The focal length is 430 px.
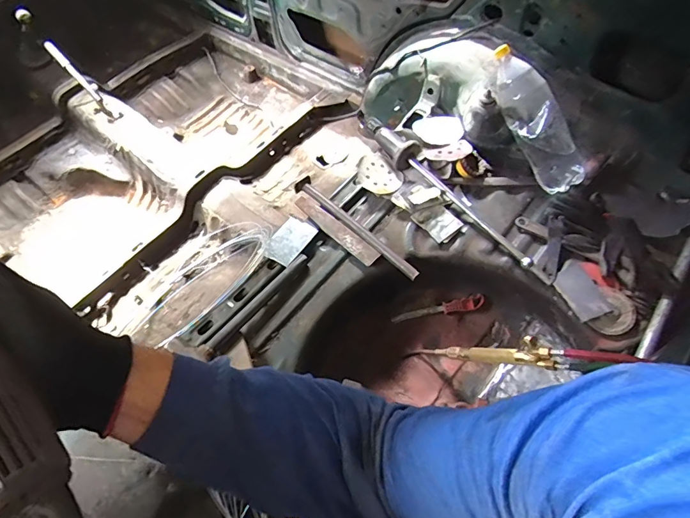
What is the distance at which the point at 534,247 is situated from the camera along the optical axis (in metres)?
0.930

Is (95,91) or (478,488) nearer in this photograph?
(478,488)

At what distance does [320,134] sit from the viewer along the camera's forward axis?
5.069 ft

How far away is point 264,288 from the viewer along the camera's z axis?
3.124ft

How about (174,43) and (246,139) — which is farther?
(174,43)

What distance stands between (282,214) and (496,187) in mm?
618

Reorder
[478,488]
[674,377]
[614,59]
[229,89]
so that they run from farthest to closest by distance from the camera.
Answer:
1. [229,89]
2. [614,59]
3. [478,488]
4. [674,377]

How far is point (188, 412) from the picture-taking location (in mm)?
319

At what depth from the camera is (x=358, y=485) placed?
13.14 inches

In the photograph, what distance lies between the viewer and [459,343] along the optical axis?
3.175ft

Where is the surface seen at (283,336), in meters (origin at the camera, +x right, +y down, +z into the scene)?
(-0.125, 0.158, 0.888)

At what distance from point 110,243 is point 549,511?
1.512 metres

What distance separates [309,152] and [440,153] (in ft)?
1.972

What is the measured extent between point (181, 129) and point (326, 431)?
167.2 centimetres

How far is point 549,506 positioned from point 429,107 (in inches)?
40.42

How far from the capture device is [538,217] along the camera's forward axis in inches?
37.48

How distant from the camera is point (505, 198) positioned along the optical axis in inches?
39.31

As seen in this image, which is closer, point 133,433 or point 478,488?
point 478,488

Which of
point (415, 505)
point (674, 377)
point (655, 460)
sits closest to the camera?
point (655, 460)

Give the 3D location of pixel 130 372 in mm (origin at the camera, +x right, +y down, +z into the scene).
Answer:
(-157, 83, 317)

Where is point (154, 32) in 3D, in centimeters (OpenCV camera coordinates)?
(-85.9, -102.1, 195.7)

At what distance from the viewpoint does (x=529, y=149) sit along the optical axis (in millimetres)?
954

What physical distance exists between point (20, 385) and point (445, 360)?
2.674ft
